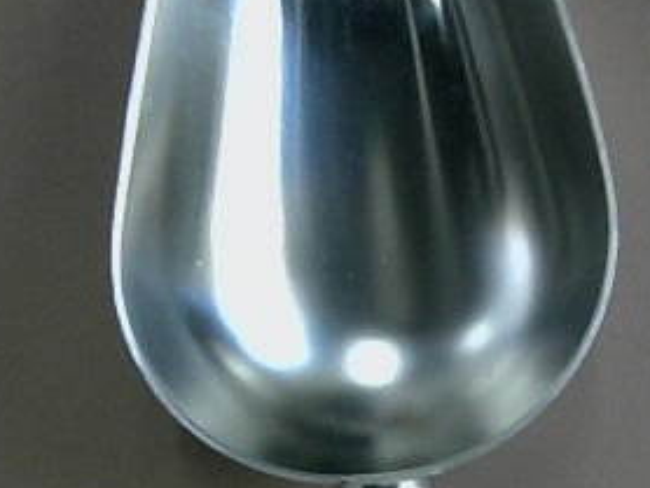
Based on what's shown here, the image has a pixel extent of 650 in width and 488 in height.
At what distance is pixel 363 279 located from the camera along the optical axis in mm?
225

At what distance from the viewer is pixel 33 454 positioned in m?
0.263

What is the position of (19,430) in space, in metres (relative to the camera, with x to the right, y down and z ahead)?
(-0.072, 0.045, 0.264)

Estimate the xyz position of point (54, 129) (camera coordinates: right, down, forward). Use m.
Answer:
(-0.063, -0.026, 0.267)

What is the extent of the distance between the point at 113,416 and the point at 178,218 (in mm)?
60

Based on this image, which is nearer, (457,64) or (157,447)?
(457,64)

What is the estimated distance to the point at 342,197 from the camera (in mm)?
229

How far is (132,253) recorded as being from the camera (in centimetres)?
22.1

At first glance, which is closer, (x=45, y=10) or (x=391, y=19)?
(x=391, y=19)

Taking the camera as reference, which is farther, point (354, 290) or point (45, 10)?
point (45, 10)

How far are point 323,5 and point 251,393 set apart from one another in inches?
3.32

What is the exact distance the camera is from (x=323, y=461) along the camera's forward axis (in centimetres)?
20.1

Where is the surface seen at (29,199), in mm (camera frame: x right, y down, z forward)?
(-69, -10, 267)

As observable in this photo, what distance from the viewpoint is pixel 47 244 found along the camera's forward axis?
26.6cm

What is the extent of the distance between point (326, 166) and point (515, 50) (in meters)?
0.046

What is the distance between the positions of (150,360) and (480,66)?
0.089m

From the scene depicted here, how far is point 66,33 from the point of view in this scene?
0.881 ft

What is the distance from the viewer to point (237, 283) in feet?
0.739

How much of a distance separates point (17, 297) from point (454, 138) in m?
0.112

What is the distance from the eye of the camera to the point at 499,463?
242 mm

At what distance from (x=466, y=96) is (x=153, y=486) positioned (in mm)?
116
